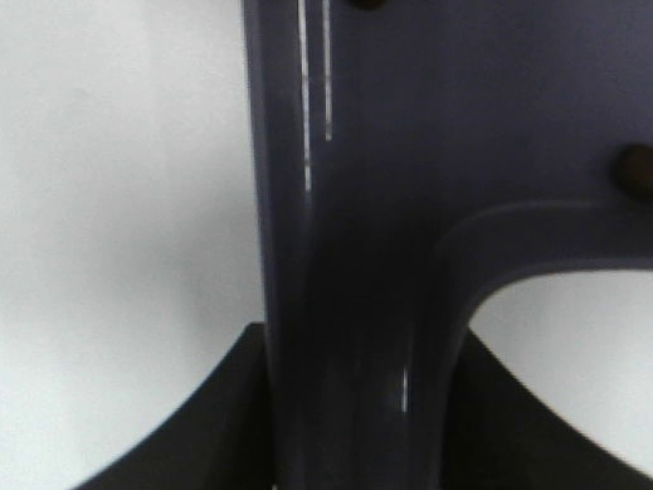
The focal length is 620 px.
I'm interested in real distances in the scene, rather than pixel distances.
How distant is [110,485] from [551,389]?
0.11 m

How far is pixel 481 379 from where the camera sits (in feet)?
0.32

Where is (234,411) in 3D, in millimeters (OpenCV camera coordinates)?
(-13, 23, 88)

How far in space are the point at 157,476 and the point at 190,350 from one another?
0.249 feet

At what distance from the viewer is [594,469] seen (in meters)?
0.07

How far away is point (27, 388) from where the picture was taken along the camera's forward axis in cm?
15.0

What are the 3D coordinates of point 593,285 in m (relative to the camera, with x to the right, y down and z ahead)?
(0.060, 0.009, 0.139)

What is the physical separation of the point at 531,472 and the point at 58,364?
11.3cm

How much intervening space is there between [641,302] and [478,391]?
0.07 m

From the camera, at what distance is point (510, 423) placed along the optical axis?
3.35 inches

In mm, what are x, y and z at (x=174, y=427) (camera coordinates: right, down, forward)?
(-20, 24, 84)

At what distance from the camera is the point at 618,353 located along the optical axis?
14.6 centimetres

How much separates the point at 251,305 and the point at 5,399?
0.203ft

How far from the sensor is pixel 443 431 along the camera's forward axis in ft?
0.37

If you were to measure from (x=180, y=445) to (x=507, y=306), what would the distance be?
0.09 m

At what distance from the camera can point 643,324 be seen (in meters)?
0.14

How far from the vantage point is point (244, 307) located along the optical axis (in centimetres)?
14.3

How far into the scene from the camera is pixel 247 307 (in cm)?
14.3
